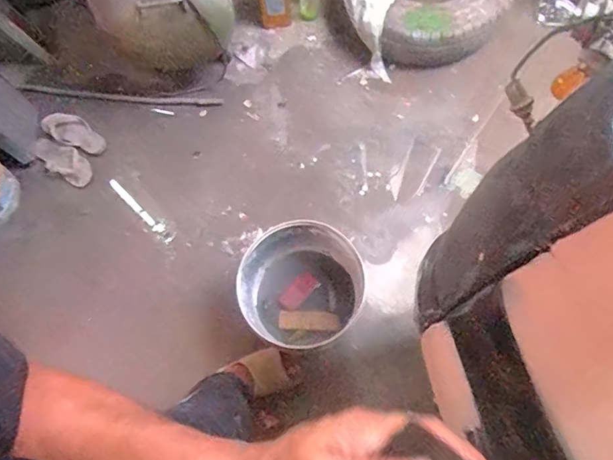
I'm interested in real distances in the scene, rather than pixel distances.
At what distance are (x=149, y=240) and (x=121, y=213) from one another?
5.39 inches

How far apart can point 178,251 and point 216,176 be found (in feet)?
0.864

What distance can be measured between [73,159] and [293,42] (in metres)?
0.848

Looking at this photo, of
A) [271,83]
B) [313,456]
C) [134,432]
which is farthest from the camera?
[271,83]

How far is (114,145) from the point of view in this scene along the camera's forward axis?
1.523 m

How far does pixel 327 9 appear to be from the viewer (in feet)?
5.578

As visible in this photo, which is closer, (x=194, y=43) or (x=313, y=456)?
(x=313, y=456)

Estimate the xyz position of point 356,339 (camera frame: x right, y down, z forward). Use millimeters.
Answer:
(144, 313, 1367)

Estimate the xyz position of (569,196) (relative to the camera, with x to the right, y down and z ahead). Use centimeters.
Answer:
(18.4, -2.3, 32.9)

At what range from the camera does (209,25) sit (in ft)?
4.737

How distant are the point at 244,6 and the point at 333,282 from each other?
1.039m

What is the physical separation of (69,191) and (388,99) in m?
1.079

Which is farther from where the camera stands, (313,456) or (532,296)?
(532,296)

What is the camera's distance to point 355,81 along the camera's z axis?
1643 mm

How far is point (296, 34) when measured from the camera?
5.630ft

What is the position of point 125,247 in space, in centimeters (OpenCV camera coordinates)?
(-54.0, 5.1, 143.2)

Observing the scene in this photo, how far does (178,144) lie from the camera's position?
5.077ft

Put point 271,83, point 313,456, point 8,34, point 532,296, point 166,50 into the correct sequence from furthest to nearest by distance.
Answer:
point 271,83
point 166,50
point 8,34
point 532,296
point 313,456

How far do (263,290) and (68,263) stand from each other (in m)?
0.628

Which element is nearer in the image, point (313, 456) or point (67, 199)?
point (313, 456)

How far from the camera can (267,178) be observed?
1511mm

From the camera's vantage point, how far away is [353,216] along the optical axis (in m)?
1.467

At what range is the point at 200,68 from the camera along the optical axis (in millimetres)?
1569
